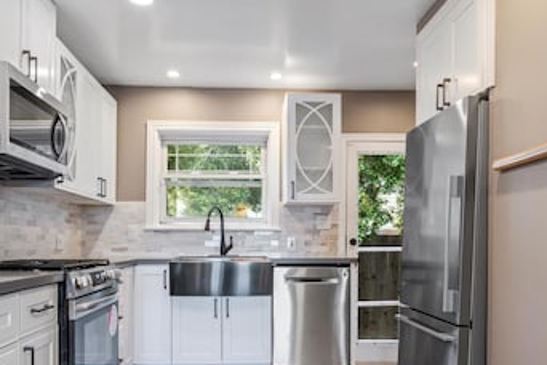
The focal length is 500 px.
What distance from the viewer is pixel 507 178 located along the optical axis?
2.18 metres

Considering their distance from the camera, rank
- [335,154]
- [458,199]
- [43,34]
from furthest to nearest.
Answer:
[335,154] → [43,34] → [458,199]

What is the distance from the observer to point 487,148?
2.34m

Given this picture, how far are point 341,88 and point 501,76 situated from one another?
2.36 metres

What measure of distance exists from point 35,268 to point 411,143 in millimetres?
2124

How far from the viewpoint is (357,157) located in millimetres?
4573

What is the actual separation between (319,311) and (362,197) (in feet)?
4.05

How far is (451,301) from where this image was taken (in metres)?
2.31

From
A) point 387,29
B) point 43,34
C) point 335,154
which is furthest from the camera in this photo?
point 335,154

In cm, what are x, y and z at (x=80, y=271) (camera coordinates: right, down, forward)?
(-91, 42, 227)

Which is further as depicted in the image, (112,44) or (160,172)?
(160,172)

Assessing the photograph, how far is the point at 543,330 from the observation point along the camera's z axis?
186cm

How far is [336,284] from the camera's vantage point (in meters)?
3.87

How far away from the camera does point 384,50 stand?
3.71 metres

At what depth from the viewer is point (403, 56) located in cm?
383

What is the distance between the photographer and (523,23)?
2.12 metres

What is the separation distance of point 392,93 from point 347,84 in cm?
48

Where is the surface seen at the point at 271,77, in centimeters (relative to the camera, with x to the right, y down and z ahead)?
(-3, -86, 427)

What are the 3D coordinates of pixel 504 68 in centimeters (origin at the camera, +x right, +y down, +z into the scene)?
(99, -48, 225)

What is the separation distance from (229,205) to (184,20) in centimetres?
181

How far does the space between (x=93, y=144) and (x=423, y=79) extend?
233 centimetres

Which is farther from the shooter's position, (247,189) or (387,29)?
(247,189)

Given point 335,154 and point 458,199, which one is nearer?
point 458,199
